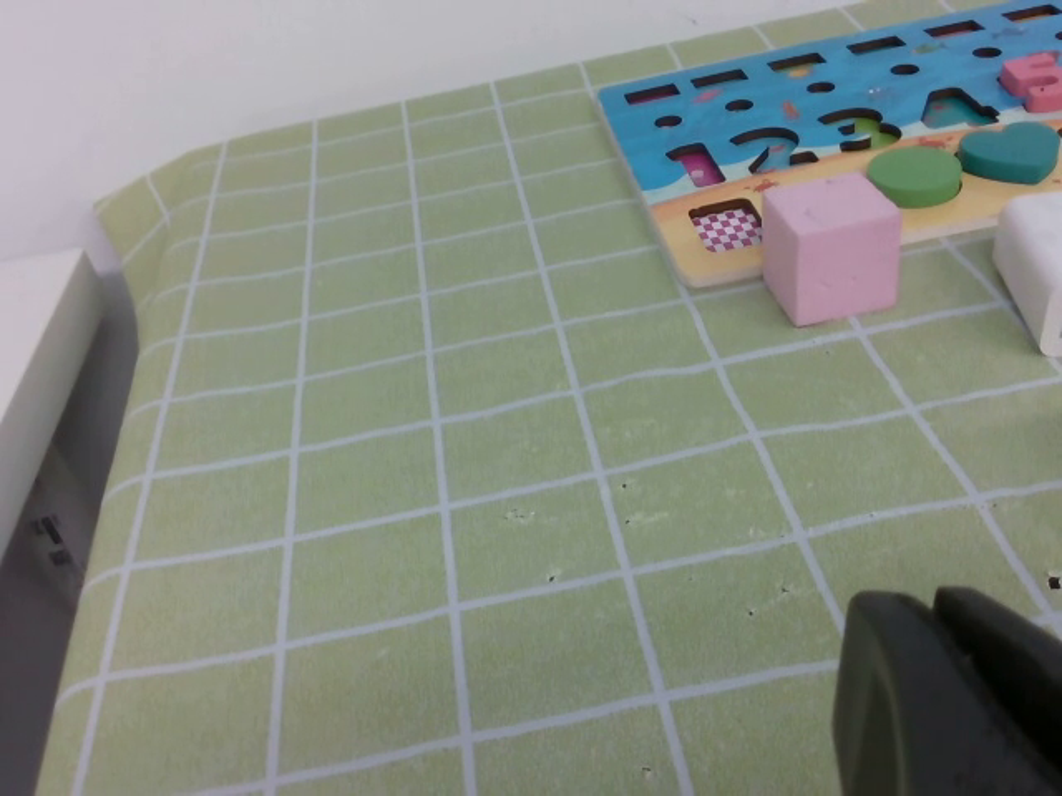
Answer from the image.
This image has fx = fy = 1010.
From the camera's view, which side of the white block located at x=1026, y=252 faces away from the pink cube located at x=832, y=231, left or right, so a sideways reach there won't hit the pink cube located at x=832, y=231? right
Which way would a fan aimed from the white block located at x=1026, y=252 at the pink cube located at x=832, y=231 push the air, left or right as seen by the camera? left
